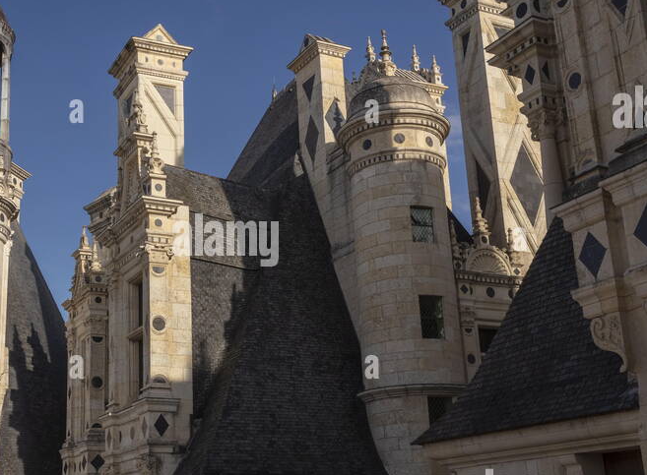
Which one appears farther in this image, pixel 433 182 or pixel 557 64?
pixel 433 182

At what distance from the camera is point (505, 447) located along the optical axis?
493 inches

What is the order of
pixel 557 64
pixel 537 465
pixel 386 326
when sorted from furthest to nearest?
pixel 386 326 > pixel 557 64 > pixel 537 465

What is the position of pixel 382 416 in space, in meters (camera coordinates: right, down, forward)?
(1.45, 4.45, 22.27)

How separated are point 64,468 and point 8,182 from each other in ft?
36.5

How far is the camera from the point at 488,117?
98.8 ft

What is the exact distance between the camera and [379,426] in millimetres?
22281

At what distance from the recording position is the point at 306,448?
2115 centimetres

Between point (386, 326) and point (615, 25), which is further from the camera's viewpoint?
point (386, 326)

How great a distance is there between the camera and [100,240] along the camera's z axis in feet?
87.5

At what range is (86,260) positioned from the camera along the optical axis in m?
29.7

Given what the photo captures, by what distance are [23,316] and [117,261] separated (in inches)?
473

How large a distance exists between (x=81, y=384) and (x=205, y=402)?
8.37 m

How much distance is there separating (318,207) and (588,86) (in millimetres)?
17910

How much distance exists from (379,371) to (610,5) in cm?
1434

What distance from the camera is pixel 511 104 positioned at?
30653 millimetres

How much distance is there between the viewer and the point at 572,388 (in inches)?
473

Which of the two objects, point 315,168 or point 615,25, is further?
point 315,168

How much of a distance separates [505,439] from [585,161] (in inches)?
182

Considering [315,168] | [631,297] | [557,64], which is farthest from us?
[315,168]

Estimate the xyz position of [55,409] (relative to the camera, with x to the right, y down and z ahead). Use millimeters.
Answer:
(-10093, 6498, 32692)

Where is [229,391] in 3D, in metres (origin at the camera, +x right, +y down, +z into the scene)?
(-2.26, 3.73, 21.35)

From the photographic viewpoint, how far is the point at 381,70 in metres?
24.6
